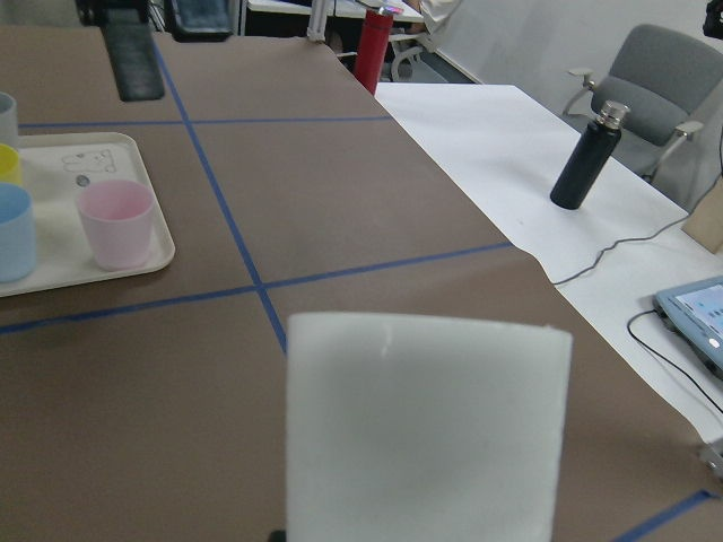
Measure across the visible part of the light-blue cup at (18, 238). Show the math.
True span ~ 9.6 cm
Endpoints: (18, 186), (18, 279)
Span in pixels = 279 - 186 = 93 px
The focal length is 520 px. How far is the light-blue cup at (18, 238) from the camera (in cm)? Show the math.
Depth = focal length * true span / span in pixels = 520 * 9.6 / 93 = 53.7 cm
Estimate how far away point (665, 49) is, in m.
2.218
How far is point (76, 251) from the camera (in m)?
0.599
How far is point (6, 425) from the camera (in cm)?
43.7
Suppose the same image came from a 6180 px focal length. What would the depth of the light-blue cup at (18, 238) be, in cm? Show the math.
Depth = focal length * true span / span in pixels = 6180 * 9.6 / 93 = 637.9 cm
